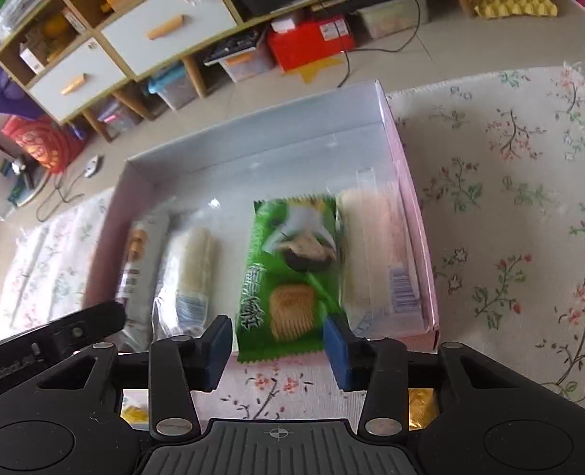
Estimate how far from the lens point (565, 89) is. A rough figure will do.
22 centimeters

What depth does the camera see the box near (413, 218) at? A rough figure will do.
19 centimeters

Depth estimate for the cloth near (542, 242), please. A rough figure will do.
18 centimeters

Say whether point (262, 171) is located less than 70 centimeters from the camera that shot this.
yep

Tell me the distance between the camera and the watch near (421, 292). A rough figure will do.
This photo doesn't show any watch.

